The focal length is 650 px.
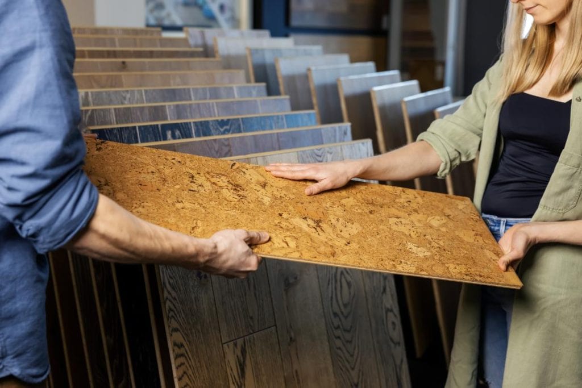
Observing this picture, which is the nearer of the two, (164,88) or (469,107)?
(469,107)

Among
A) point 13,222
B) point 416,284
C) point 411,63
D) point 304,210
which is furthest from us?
point 411,63

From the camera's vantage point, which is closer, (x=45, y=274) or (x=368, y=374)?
(x=45, y=274)

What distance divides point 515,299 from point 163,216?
0.89 m

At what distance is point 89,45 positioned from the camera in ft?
9.73

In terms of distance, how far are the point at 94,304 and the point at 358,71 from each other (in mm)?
2098

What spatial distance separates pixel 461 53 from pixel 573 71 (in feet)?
15.5

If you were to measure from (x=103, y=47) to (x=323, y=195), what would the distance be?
1831mm

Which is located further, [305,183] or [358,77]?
[358,77]

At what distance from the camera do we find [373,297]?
2129 millimetres

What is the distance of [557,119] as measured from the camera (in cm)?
152

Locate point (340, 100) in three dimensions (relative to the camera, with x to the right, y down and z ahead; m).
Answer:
(0.24, -0.46, 3.17)

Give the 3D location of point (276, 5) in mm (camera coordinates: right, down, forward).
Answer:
(-135, -1754, 6031)

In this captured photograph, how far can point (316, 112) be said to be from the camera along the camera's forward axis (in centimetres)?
298

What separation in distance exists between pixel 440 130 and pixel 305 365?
775 millimetres

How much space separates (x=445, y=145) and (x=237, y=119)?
0.71 metres

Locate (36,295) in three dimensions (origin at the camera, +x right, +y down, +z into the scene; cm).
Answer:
(-42, 17, 108)

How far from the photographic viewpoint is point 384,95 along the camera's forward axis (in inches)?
112

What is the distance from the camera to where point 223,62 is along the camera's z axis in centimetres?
331

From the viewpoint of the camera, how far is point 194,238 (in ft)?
3.91

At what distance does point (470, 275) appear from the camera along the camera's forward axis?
1396mm

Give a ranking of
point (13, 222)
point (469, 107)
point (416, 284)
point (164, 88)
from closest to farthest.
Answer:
point (13, 222) < point (469, 107) < point (164, 88) < point (416, 284)

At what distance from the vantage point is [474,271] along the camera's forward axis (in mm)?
1414
